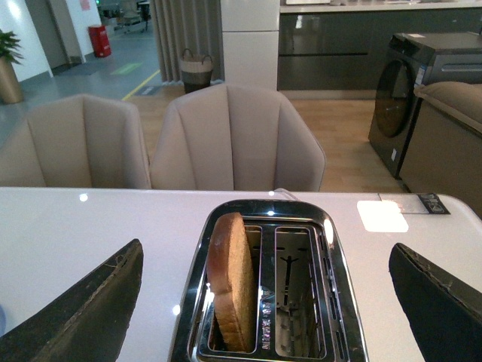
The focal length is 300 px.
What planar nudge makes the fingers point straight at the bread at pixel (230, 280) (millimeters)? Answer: left: 17 millimeters, down: 121 millimeters
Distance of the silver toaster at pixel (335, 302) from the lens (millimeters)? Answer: approx. 261 millimeters
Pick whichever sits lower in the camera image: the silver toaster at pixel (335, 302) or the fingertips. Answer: the silver toaster at pixel (335, 302)
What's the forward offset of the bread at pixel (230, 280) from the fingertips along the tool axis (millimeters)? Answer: approx. 97 millimeters
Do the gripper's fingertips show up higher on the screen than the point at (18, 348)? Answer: yes
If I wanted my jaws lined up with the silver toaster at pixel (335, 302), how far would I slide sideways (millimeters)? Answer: right: 75 millimeters
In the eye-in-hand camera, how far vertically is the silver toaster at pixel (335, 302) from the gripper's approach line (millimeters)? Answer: down: 151 millimeters
